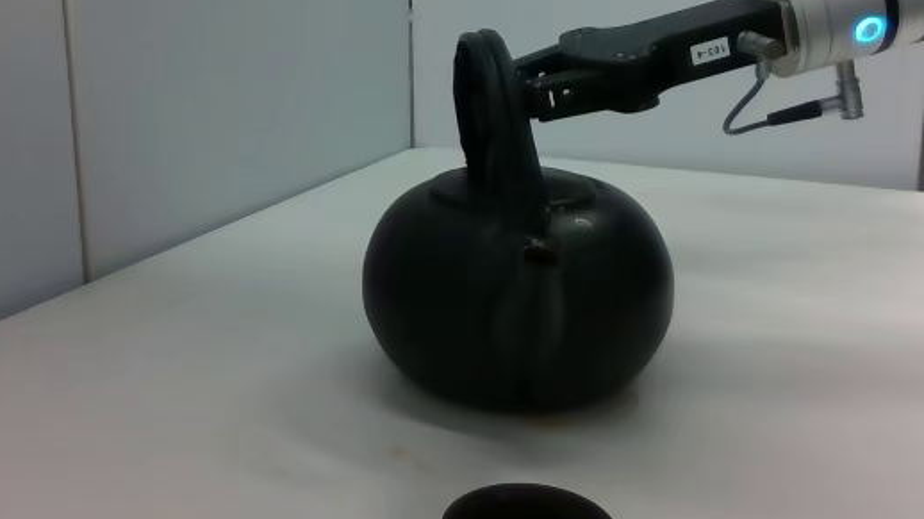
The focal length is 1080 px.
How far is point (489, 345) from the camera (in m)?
0.435
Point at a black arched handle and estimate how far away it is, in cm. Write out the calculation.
Position in the image: (493, 123)
Edge pixels: (470, 32), (515, 223)
Apparent span = sqrt((515 - 470)^2 + (223 - 32)^2) = 196 px
True span ≈ 8.2 cm
Distance = focal length * true span / apparent span = 1080 * 8.2 / 196 = 45.2 cm
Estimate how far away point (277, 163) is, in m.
0.793
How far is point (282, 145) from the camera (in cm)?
79.5
